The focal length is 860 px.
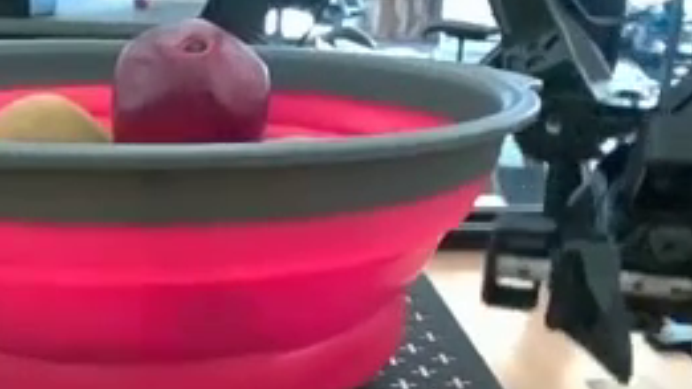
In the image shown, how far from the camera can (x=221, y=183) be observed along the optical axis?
0.150 meters

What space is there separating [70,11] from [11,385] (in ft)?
3.806

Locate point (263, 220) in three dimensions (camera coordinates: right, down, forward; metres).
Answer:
(-0.015, 0.005, 0.156)

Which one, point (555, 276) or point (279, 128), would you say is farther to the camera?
point (555, 276)

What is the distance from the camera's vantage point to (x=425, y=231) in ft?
0.606

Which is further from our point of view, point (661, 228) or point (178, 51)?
point (661, 228)

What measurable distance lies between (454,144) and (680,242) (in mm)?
343

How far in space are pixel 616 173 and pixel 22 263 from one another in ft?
1.382

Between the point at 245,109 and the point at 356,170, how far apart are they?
0.084 meters

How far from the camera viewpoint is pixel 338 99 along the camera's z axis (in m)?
0.310

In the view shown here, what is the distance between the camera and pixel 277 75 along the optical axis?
1.051 ft

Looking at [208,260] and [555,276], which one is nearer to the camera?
[208,260]

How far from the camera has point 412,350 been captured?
26.2 centimetres

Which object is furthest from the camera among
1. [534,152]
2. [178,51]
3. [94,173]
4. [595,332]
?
[534,152]

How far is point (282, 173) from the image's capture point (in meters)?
0.152

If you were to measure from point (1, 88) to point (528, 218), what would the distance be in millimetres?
310

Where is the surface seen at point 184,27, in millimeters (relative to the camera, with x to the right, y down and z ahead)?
(-44, -45, 237)

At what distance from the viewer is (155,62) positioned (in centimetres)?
23.0

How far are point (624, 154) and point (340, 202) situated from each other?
39.6cm

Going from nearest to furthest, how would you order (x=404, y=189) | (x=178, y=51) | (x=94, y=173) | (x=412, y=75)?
(x=94, y=173) → (x=404, y=189) → (x=178, y=51) → (x=412, y=75)

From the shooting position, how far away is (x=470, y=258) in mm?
768

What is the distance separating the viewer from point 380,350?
214mm

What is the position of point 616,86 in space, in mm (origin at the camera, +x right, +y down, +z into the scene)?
(166, -65, 559)
